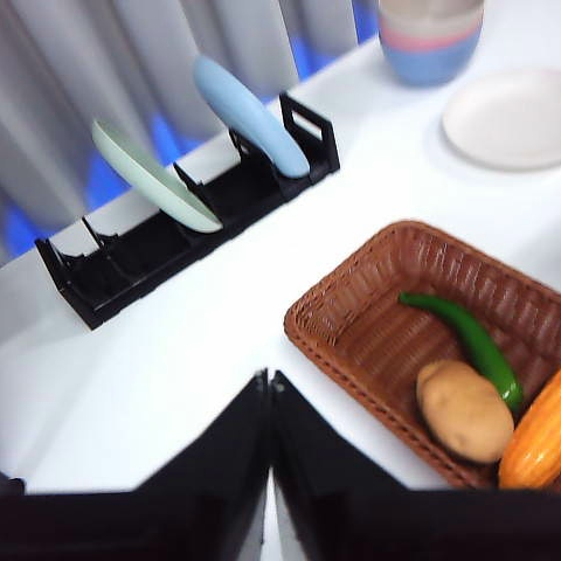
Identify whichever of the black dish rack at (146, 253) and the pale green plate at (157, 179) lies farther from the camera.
the black dish rack
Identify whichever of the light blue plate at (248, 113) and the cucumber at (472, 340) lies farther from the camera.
the light blue plate
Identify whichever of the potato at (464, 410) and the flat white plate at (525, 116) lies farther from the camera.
the flat white plate
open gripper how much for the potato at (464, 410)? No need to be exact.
9 centimetres
